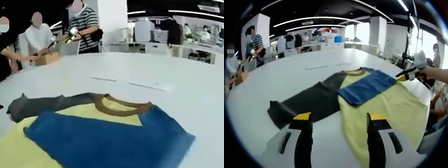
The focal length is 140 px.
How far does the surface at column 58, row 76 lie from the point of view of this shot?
Approximately 66.0 centimetres
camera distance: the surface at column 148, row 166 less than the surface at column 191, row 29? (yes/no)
Yes
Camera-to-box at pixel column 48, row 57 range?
Approximately 126.7 centimetres
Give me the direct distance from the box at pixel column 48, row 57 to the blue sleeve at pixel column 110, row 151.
Approximately 131.1 centimetres
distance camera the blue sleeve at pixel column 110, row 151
Approximately 17.8 centimetres
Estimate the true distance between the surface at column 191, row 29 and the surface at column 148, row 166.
Approximately 578.8 centimetres
